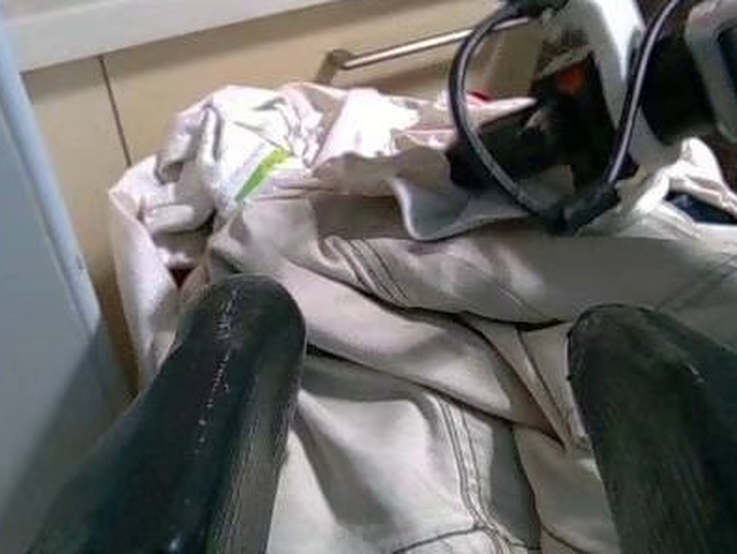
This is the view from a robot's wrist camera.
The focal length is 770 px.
[INFO] the point at (569, 171) distance from viewpoint: 0.320 meters
[INFO] depth to the point at (244, 304): 0.089 meters
[INFO] the point at (732, 236) depth: 0.305 meters
[INFO] Euclidean distance the point at (569, 171) to the point at (601, 47): 0.052 meters
[INFO] measured distance the point at (266, 500) to the point at (472, 549): 0.192 meters
[INFO] farther from camera (the point at (472, 549) vs the point at (554, 246)): the point at (554, 246)
